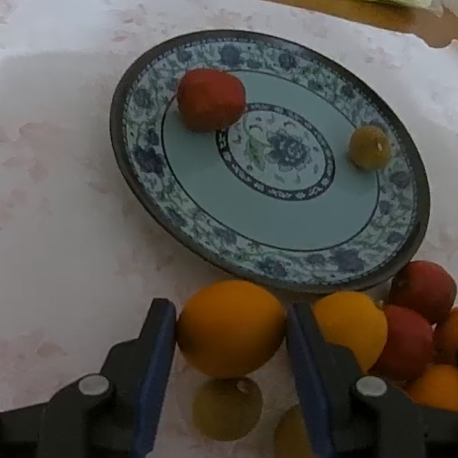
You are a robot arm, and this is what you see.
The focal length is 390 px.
Trading the positions of the orange at (231, 328) and the small yellow-green fruit at (369, 147), which of them, the orange at (231, 328) or the small yellow-green fruit at (369, 147), moves to the left?
The small yellow-green fruit
With sorted(objs, key=lambda o: o.x), would the small yellow-green fruit at (369, 147) appear after or before a detection at the image's centre column?
After
